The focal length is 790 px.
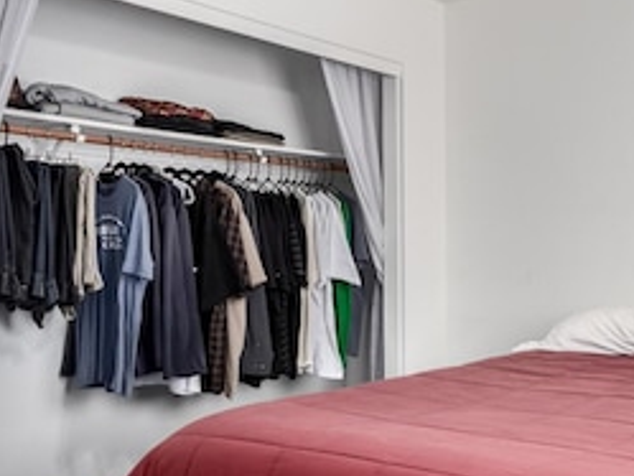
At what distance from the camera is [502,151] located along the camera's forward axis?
381 cm

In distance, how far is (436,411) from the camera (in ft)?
6.22

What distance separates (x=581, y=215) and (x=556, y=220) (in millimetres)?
137

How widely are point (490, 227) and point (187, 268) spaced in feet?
4.89

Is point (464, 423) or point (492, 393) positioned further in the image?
point (492, 393)

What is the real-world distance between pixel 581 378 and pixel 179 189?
1761mm

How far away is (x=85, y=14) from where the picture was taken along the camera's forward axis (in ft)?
11.4

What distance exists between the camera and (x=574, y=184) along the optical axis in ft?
11.5

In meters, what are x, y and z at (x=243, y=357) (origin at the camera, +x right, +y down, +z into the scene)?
(-0.28, 0.50, 3.44)

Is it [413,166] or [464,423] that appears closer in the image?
[464,423]

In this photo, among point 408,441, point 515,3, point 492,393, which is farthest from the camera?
point 515,3

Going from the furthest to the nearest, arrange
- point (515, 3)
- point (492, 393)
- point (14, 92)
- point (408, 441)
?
1. point (515, 3)
2. point (14, 92)
3. point (492, 393)
4. point (408, 441)

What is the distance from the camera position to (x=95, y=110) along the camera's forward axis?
3.18 meters

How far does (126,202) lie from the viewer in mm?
3132

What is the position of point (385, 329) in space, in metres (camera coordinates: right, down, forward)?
(0.36, 0.45, 3.90)

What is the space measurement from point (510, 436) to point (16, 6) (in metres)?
2.06

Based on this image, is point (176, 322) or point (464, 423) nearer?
point (464, 423)

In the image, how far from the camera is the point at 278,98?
13.5 feet

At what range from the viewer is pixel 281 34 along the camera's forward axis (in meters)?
3.32

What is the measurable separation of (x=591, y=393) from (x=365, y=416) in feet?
2.30

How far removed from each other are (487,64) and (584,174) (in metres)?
0.81

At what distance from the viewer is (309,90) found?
13.8 feet

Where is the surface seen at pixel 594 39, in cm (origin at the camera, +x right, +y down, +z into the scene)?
(128, -92, 345)
